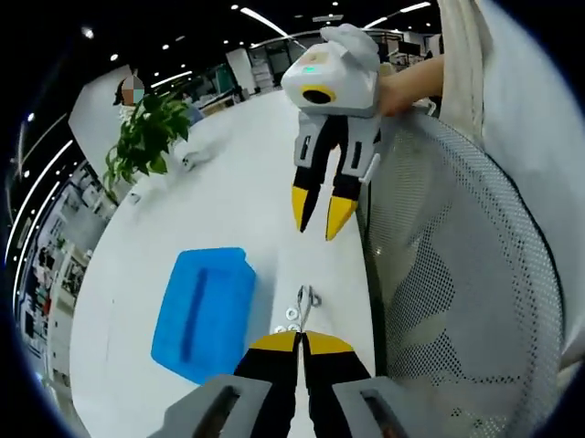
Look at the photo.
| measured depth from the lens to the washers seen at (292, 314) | 21.8cm. |
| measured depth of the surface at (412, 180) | 22.6cm. |
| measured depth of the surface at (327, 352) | 8.1cm. |
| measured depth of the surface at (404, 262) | 23.9cm. |
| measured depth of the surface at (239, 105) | 118.9cm. |
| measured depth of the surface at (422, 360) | 14.0cm. |
